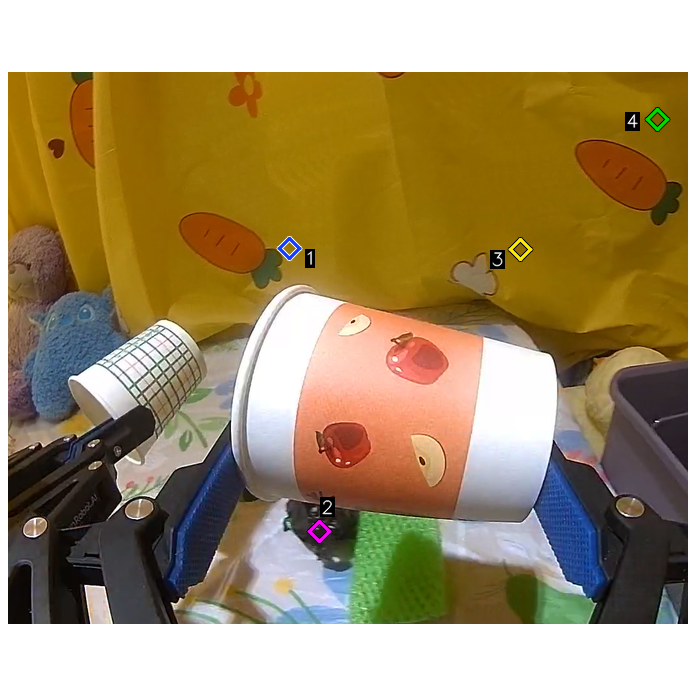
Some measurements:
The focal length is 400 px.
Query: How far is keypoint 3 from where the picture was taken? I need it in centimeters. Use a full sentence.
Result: The camera sees keypoint 3 at a depth of 45.2 centimetres.
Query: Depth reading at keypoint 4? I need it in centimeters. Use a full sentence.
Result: Keypoint 4 is at a depth of 32.8 centimetres.
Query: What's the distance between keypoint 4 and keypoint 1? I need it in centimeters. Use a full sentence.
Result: The direct distance between keypoint 4 and keypoint 1 works out to 52.8 centimetres.
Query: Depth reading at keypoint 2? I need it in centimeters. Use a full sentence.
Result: The camera depth at keypoint 2 is 26.9 centimetres.
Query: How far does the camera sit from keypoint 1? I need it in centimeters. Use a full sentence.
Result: The estimated depth of keypoint 1 from the camera is 54.2 centimetres.
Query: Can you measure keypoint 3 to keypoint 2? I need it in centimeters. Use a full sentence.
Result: The actual distance between keypoint 3 and keypoint 2 is close to 39.0 centimetres.
